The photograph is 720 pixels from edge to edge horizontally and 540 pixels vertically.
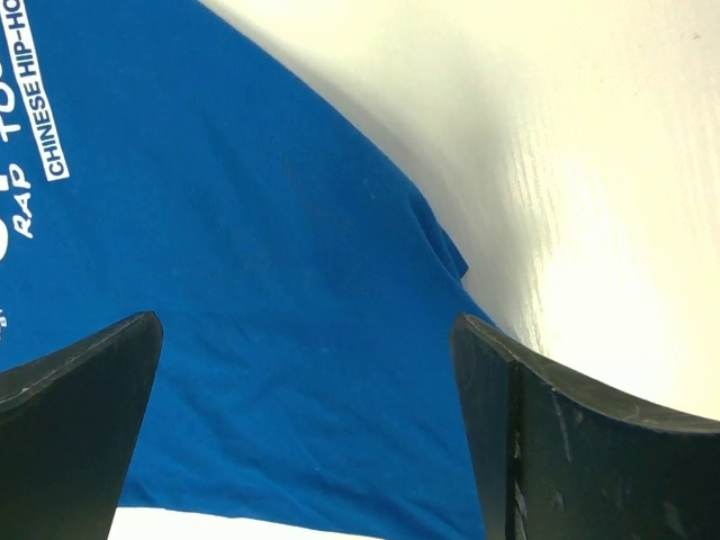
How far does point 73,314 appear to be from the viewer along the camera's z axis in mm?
253

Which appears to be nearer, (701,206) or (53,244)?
(701,206)

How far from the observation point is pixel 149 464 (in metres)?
0.261

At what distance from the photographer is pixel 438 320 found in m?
0.208

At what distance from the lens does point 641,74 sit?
0.590 feet

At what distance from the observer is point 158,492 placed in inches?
10.34

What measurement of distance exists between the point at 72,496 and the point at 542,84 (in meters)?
0.197

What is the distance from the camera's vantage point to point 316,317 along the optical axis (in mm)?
222

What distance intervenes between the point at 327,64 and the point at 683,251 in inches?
6.12

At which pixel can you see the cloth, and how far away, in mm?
(273,316), 226 mm

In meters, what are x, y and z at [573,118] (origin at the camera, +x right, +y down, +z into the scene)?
(0.079, -0.057, 0.187)

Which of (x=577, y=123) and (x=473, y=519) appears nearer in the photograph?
(x=577, y=123)

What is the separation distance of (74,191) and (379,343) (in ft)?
0.567

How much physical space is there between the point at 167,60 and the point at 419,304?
16.2cm

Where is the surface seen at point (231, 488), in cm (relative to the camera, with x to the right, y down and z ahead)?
(-6.8, 11.6, 25.0)

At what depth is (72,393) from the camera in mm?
94

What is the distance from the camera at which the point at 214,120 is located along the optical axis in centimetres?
21.7

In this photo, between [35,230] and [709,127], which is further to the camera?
[35,230]
